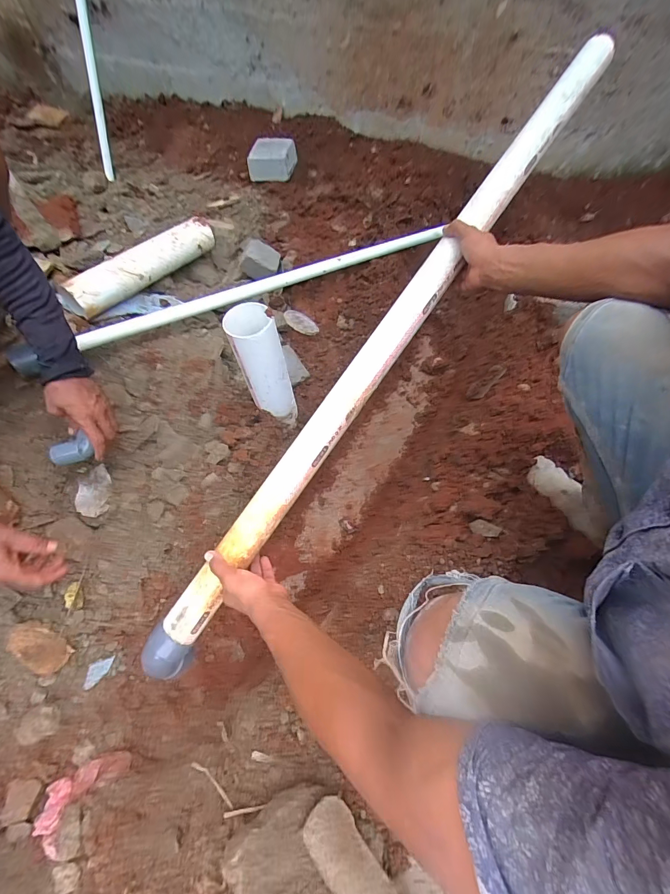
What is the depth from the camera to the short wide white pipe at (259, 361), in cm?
72.7
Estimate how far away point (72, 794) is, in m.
0.58
